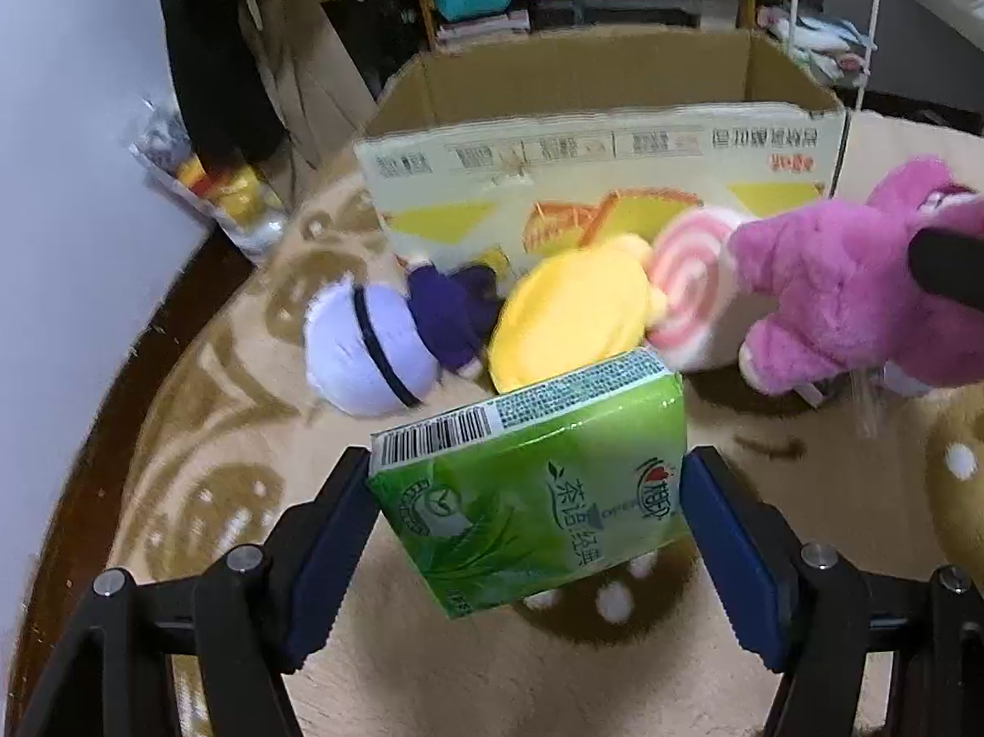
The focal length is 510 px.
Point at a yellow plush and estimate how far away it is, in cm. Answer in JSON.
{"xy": [586, 306], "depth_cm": 21.0}
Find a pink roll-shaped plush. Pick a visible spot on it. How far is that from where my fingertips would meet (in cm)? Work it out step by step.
Where the fingertips would meet: at (530, 454), depth ≈ 13.1 cm
Pink roll-shaped plush: at (710, 314), depth ≈ 20.5 cm
Forward = object depth - fingertip depth = 20.5 - 13.1 = 7.4 cm
Right of the fingertips ≈ 7.5 cm
Down from the fingertips ≈ -3.8 cm
Total distance = √(forward² + right² + down²) = √(7.4² + 7.5² + (-3.8)²) = 11.2 cm
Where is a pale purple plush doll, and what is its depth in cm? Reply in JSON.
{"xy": [852, 306], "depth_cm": 12.7}
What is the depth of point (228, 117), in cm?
79.3
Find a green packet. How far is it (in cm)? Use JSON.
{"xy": [513, 496], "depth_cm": 10.4}
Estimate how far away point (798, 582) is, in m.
0.067
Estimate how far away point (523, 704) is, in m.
0.164
